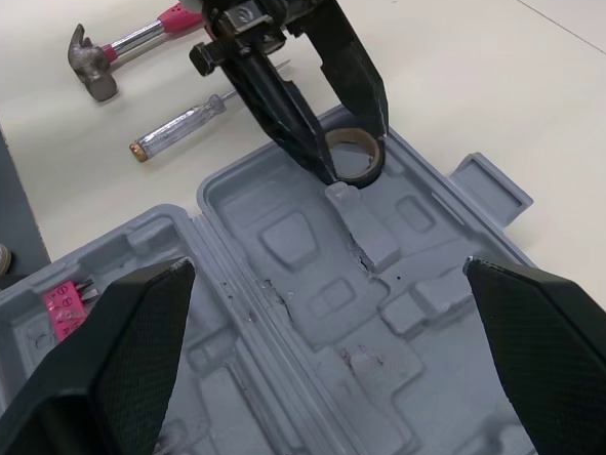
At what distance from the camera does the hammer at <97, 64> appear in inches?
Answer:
12
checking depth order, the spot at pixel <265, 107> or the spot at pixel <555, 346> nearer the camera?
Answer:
spot at pixel <555, 346>
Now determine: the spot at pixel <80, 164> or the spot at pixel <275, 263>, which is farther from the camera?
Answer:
spot at pixel <80, 164>
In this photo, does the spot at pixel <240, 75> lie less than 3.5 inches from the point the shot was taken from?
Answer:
Nope.
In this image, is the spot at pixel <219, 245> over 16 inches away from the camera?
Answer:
Nope.
